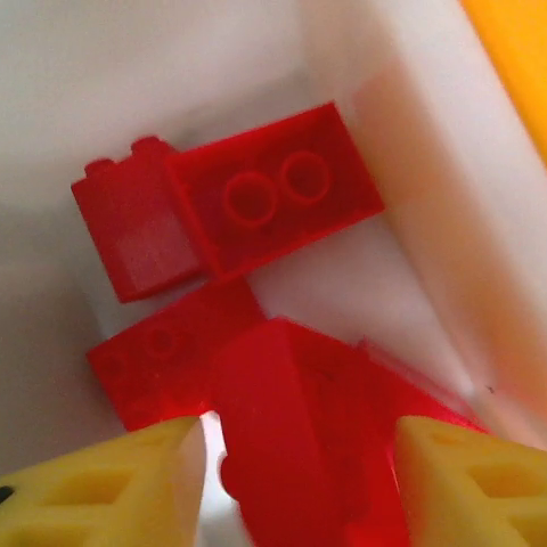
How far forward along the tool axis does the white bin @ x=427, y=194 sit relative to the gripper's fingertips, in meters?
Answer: 0.015 m or so.
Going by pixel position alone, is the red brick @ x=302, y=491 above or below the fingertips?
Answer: In the shot, the red brick @ x=302, y=491 is below the fingertips.
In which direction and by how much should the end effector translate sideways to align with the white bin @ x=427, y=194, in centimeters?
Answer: Should be 2.4 cm to the right.
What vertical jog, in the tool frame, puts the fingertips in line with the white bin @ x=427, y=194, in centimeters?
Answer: It's 4.8 cm up in the gripper's frame.
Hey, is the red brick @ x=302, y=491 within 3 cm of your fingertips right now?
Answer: Yes
